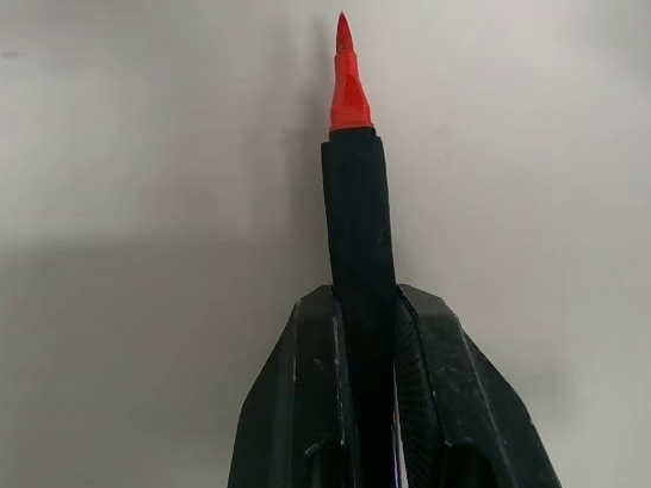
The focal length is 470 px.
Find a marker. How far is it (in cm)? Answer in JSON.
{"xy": [355, 192], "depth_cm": 9.3}
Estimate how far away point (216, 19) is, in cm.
11.1
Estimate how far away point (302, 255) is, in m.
0.103
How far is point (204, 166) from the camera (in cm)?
10.6
